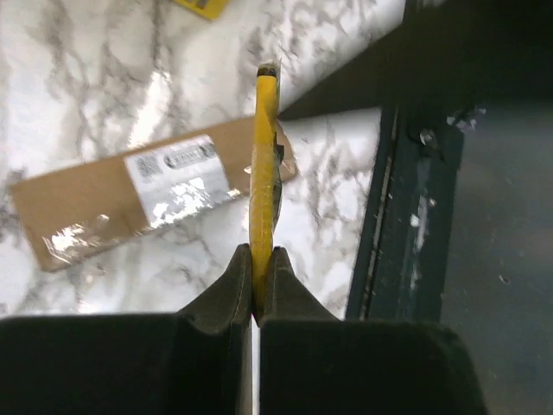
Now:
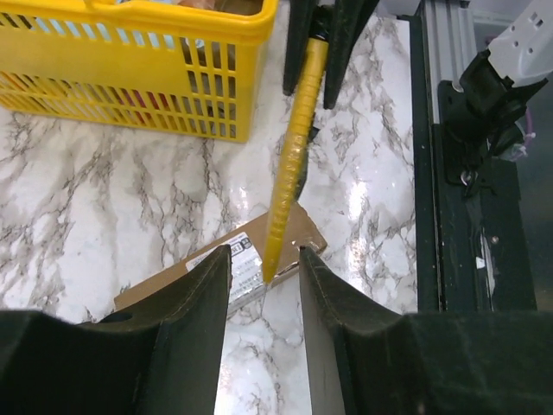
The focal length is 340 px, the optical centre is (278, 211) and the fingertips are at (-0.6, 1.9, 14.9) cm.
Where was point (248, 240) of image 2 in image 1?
[211, 147]
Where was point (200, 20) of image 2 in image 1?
out of view
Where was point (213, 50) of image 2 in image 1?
out of view
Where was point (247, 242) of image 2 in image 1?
[210, 149]
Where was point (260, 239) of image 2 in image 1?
[227, 149]
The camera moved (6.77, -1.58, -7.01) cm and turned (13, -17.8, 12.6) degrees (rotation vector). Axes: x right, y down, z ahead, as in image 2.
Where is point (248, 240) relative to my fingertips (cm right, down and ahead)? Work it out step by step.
Match in image 1: (211, 147)
Lens distortion: small
Without the rotation = (211, 147) rotated by (-13, 17.8, -12.6) degrees = (314, 229)
Disparity in x = 314 - 248 = 66 px
Pixels from centre = 314 - 278 = 36 px
Depth = (focal length * move right - pixels from centre * move ahead) / disparity = (340 * 6.77 - 36 * (-7.01)) / 66 = (2301.8 - (-252.36)) / 66 = 2554.16 / 66 = 38.7 cm
Right of the camera = (x - centre x) * depth / focal length = (248 - 278) * 38.7 / 340 = -3.4 cm
Down from the camera = (y - centre y) * depth / focal length = (240 - 211) * 38.7 / 340 = 3.3 cm
Offset = (right, down, depth) - fingertips = (-3.4, 3.3, 38.7) - (-0.6, 1.9, 14.9) = (-2.8, 1.4, 23.8) cm
Between the fingers? no
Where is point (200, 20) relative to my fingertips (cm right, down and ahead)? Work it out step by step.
Match in image 1: out of view, so can't triangulate
Depth by eye: about 28.6 cm
Right of the camera: about -6.6 cm
Down from the camera: about -16.3 cm
Offset = (right, down, depth) - fingertips = (-6.6, -16.3, 28.6) - (-0.6, 1.9, 14.9) = (-6.0, -18.2, 13.7) cm
Between the fingers? no
